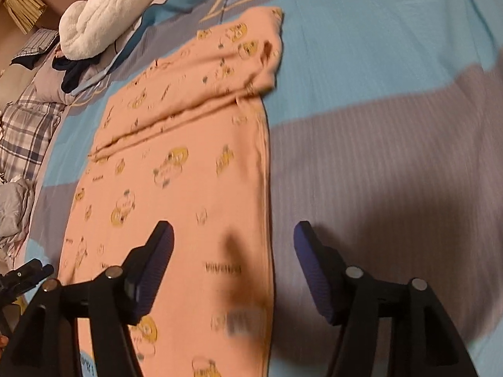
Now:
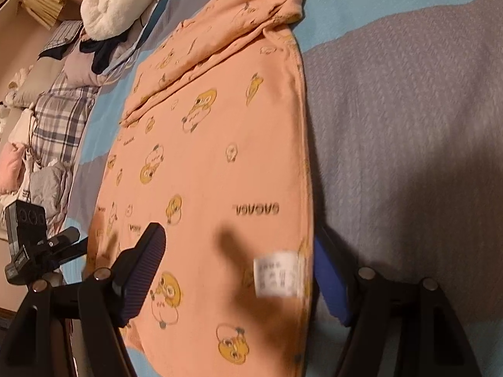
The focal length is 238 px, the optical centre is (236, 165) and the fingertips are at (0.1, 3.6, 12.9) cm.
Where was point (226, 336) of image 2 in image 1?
[200, 367]
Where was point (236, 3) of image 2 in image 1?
[212, 57]
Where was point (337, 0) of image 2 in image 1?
[309, 74]
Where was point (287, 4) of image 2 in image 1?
[262, 75]
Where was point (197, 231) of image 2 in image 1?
[171, 281]
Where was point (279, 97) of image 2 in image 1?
[246, 174]
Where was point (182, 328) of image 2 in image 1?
[159, 360]
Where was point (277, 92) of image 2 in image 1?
[245, 168]
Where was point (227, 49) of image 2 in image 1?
[200, 108]
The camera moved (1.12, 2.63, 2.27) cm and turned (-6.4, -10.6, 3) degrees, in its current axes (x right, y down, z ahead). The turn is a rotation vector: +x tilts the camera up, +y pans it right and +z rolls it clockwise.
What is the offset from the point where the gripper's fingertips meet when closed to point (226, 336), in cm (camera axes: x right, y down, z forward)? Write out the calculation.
Match in image 1: (200, 367)
Lens distortion: too large to triangulate
Depth ≈ 10.8 cm
Right of the camera ≈ -0.6 cm
Down from the camera ≈ 9.6 cm
From the fingertips = (right, down, depth) − fingertips = (-0.6, 9.6, 10.8) − (0.1, 3.6, 12.9) = (-0.7, 6.0, -2.1) cm
Is that point where the fingertips would close? no
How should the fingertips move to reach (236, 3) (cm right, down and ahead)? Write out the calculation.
Match in image 1: (212, 57)
Lens distortion: too large to triangulate
Depth ≈ 23.4 cm
Right of the camera ≈ 0.0 cm
Down from the camera ≈ -19.3 cm
From the fingertips = (right, down, depth) − fingertips = (0.0, -19.3, 23.4) − (0.1, 3.6, 12.9) = (-0.1, -22.9, 10.5) cm
Is that point where the fingertips would close? no
